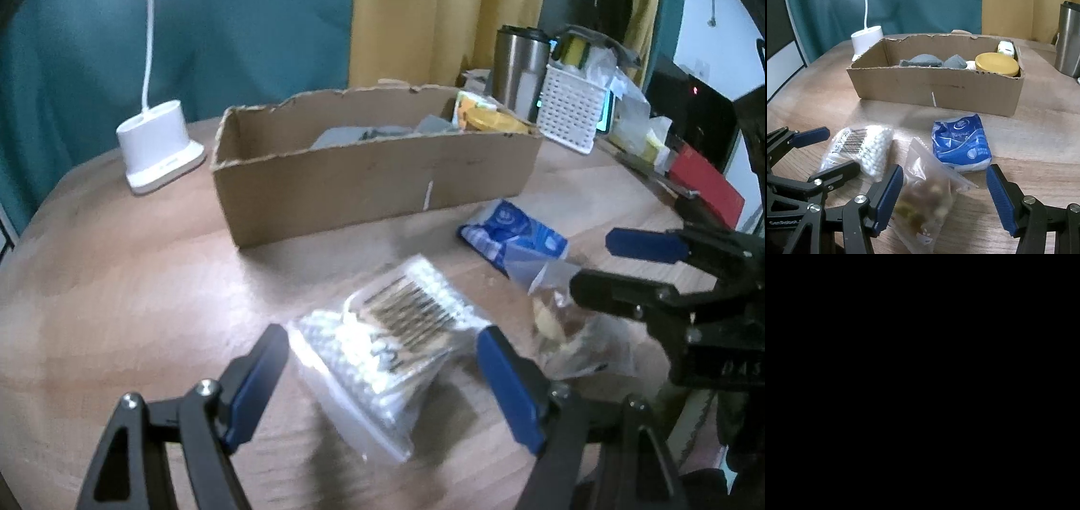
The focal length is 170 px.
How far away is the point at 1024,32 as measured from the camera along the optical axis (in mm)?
386

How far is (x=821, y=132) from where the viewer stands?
18.1 cm

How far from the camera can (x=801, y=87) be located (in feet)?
1.295

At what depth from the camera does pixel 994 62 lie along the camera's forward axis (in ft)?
0.594

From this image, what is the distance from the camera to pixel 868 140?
17.0 centimetres

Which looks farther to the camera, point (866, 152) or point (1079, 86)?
point (1079, 86)

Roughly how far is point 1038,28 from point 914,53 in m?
0.410

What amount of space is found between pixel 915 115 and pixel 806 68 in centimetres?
57.2

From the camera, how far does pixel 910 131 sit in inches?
8.53

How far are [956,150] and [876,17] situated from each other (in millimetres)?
583

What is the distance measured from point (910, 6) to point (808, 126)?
1.503 feet

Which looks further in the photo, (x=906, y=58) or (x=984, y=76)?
(x=906, y=58)

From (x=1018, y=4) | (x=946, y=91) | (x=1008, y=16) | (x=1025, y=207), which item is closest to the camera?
(x=1025, y=207)

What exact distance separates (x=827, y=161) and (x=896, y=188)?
110mm

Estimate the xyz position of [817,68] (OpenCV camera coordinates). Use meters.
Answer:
(-0.370, -0.195, 0.465)

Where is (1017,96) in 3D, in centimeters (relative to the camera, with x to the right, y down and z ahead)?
(10.9, -3.6, 17.3)

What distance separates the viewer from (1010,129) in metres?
0.192

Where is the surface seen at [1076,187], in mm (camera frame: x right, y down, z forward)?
(169, 71, 119)

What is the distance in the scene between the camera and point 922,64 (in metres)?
0.212

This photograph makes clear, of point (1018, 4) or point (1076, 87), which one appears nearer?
point (1076, 87)

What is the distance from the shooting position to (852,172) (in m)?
0.140

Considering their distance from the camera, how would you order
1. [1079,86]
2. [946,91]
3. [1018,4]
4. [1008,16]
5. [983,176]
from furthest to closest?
[1008,16] > [1018,4] > [1079,86] > [946,91] > [983,176]

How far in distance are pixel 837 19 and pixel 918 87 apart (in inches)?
24.83
